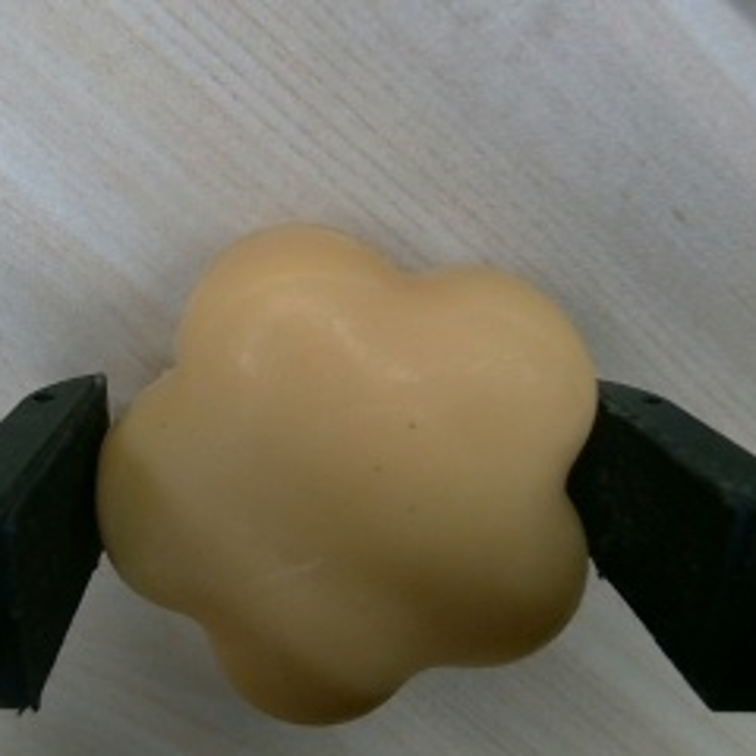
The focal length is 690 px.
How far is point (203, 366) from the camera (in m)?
0.078
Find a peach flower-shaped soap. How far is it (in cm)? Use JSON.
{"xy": [338, 515], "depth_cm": 7.7}
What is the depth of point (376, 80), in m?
0.102
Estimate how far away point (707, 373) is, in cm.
11.4
